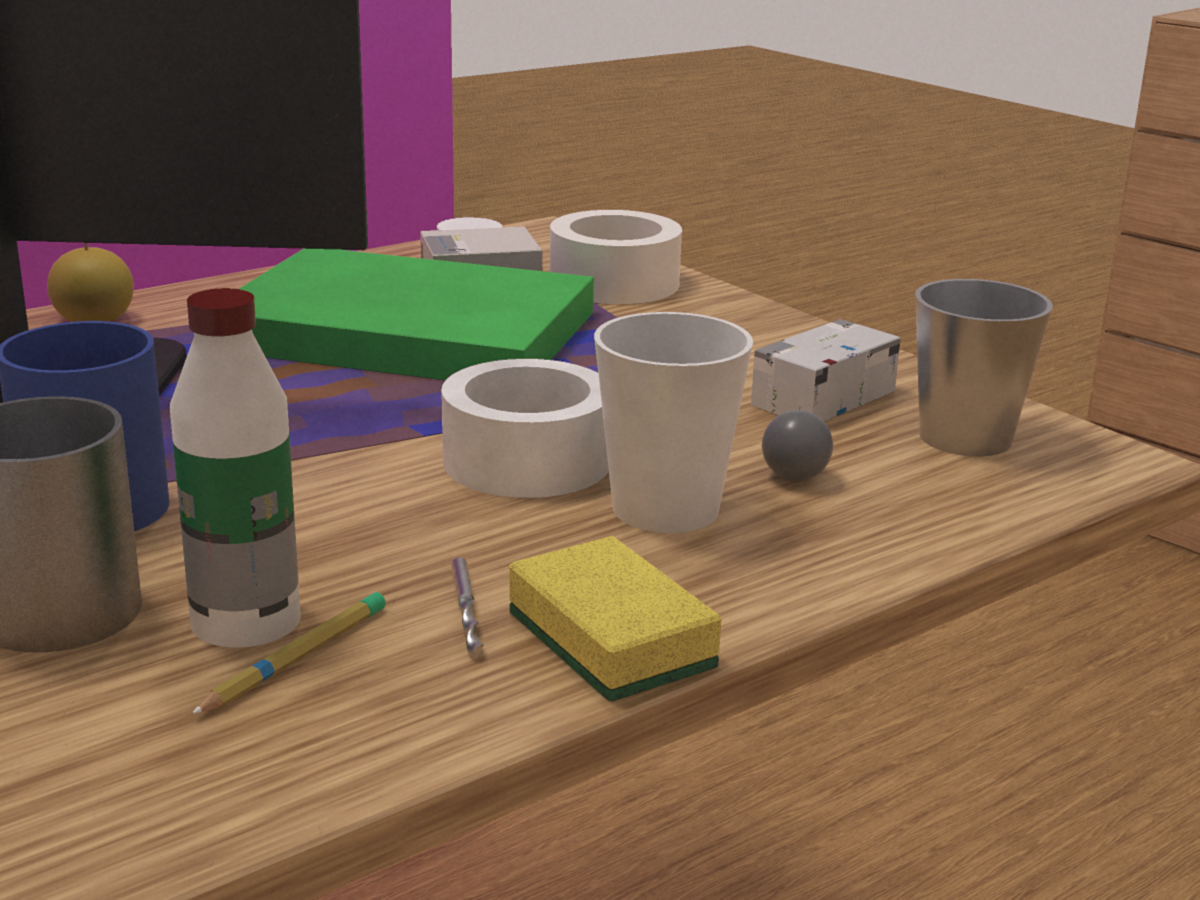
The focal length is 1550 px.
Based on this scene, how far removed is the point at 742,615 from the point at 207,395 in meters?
0.286

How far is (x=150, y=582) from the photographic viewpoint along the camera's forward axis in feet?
2.636

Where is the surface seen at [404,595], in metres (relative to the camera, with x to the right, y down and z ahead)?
(-0.101, 0.075, 0.797)

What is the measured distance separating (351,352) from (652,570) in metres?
0.395

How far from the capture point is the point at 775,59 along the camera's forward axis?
6807 mm

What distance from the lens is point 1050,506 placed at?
2.996 ft

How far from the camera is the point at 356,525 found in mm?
869

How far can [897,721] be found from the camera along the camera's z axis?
2.076 metres

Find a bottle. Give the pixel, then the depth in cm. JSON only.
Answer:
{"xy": [234, 479], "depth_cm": 71.2}

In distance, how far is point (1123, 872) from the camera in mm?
1801

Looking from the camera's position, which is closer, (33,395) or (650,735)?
(650,735)

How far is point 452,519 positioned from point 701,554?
0.144 meters

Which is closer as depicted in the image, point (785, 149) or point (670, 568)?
point (670, 568)

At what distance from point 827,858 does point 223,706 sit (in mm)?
1248

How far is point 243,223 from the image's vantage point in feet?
3.231

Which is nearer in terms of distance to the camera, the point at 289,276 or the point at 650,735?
the point at 650,735

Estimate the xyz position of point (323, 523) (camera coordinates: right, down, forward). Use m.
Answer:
(-0.155, 0.041, 0.870)

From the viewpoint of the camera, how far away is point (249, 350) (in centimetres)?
70.6
